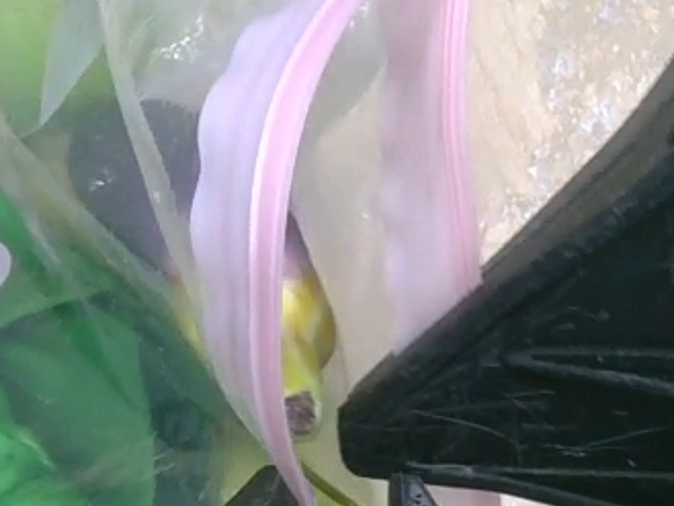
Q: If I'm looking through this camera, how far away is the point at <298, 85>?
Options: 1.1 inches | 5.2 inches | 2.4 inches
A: 5.2 inches
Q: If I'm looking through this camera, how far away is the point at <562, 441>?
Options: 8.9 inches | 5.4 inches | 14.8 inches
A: 5.4 inches
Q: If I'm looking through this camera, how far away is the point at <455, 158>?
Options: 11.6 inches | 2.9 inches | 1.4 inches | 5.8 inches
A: 5.8 inches
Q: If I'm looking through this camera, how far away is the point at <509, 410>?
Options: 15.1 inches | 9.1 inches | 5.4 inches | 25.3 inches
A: 5.4 inches
